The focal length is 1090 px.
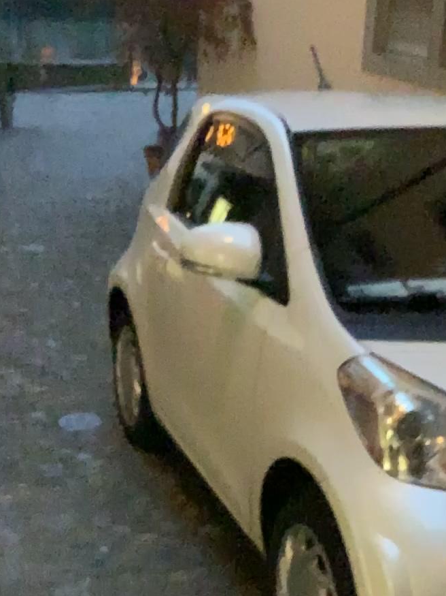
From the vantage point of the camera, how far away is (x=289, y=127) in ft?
12.0

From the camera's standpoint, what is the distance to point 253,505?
316 cm

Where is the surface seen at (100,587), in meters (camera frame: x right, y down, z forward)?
(-0.38, 0.90, 3.34)

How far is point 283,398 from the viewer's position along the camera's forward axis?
9.27 ft

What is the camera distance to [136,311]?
167 inches

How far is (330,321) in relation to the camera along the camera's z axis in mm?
2752

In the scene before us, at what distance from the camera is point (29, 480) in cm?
413

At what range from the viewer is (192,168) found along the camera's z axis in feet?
13.5

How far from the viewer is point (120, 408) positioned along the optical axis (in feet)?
14.8

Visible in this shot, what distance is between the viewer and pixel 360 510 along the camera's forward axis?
2420 millimetres
